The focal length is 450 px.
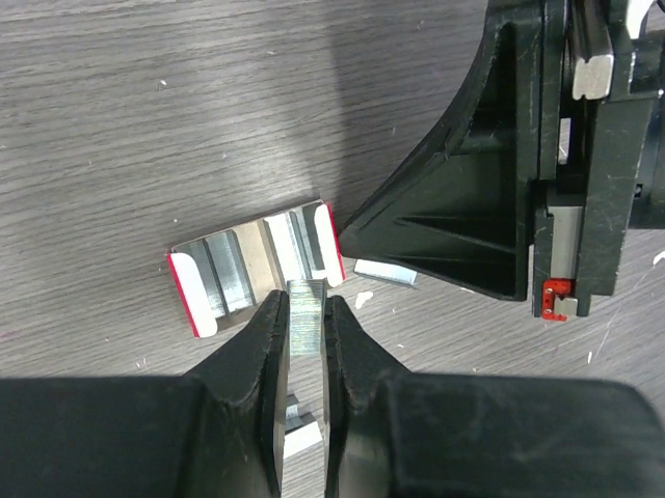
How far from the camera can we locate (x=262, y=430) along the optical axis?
0.074 meters

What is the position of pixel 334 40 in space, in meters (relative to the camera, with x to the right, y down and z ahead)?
(0.000, -0.088, 0.190)

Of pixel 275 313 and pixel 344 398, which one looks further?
pixel 275 313

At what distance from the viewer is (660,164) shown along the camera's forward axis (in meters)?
0.117

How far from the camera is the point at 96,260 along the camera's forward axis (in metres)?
0.169

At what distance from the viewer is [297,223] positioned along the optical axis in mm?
193

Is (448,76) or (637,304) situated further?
(637,304)

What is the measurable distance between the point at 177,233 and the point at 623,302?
293mm

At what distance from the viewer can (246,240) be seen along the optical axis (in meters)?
0.190

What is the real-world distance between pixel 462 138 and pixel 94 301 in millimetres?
148

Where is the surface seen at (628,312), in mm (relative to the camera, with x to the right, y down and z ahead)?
(201, 44, 315)

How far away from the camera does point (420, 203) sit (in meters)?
0.169

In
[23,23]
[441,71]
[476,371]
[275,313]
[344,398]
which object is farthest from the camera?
[476,371]

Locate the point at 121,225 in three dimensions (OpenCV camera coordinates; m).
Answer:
(-0.082, -0.009, 0.170)

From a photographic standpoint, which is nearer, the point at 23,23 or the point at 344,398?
the point at 344,398

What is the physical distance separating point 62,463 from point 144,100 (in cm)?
16.1

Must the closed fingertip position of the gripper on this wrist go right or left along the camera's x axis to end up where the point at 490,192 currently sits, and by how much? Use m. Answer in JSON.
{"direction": "right", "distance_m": 0.064}

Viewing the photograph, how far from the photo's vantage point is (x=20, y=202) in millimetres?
155

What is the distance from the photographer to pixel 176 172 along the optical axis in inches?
6.88

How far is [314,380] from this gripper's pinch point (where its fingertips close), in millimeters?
87

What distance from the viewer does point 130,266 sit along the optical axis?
175 mm

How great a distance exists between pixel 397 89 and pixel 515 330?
0.160 metres

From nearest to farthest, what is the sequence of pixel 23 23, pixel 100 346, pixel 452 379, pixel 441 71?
pixel 452 379 → pixel 23 23 → pixel 100 346 → pixel 441 71

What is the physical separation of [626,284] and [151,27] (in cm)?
31.7

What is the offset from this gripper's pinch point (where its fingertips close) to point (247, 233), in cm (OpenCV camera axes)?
(-2.6, -2.5, 4.1)

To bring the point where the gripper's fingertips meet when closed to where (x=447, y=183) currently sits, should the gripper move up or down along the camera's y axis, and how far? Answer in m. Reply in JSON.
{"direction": "up", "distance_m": 0.042}

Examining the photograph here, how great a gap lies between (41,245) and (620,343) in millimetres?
353
